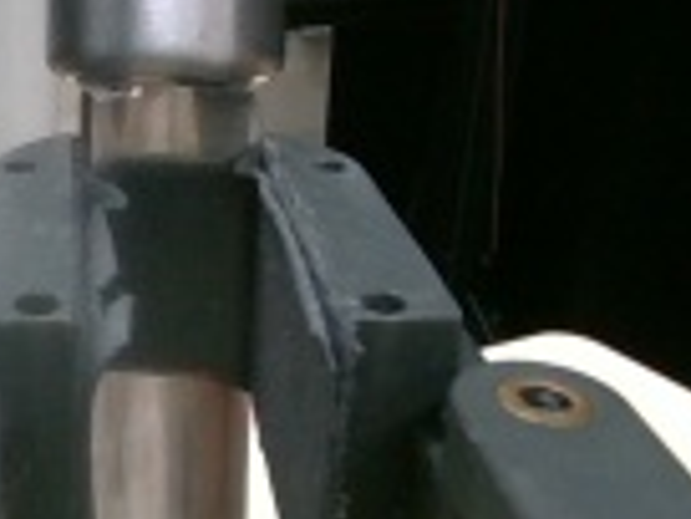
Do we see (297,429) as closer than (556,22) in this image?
Yes

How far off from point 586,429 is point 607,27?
1568 mm

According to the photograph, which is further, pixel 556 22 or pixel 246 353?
pixel 556 22

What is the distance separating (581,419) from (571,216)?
1633 millimetres

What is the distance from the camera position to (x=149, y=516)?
0.316ft

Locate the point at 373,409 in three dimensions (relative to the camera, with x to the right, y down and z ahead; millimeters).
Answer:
(1, 10, 81)

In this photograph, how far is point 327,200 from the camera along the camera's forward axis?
0.095m

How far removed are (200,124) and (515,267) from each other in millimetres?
1597

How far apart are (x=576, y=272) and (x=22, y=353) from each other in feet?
5.400

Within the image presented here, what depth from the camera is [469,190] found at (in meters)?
1.573

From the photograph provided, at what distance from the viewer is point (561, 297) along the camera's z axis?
67.88 inches

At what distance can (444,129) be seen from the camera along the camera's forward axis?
1.561 meters

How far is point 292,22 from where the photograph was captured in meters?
1.341

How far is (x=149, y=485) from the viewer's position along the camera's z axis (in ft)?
0.316

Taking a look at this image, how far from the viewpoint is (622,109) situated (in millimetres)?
1574

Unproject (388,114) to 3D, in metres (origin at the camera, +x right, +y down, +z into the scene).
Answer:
(0.052, -0.196, 1.529)

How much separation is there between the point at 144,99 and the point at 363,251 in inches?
0.92

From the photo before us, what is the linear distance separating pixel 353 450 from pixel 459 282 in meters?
1.527

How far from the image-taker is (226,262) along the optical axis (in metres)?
0.098

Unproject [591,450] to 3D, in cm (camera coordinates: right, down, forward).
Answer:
(1.4, 1.2, 7.6)
